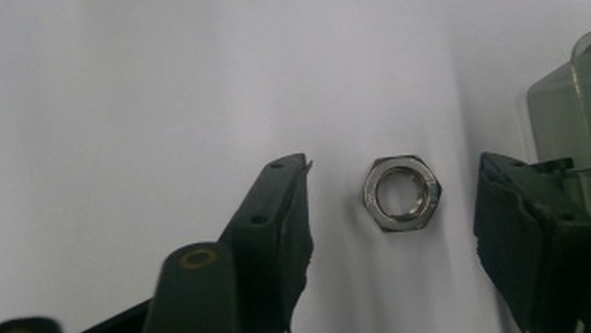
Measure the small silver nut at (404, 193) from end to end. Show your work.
Real span ≈ 2.2 cm
Edge pixels: (363, 193), (440, 193)
Span in pixels = 440 - 363 = 77 px
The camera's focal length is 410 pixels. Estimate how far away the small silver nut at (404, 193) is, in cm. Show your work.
Depth = focal length · real span / span in pixels = 410 · 2.2 / 77 = 11.7 cm
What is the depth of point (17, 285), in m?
0.119
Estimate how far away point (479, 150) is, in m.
0.128
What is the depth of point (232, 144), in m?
0.125
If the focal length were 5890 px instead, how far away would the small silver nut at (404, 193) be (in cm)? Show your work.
Depth = focal length · real span / span in pixels = 5890 · 2.2 / 77 = 168.3 cm
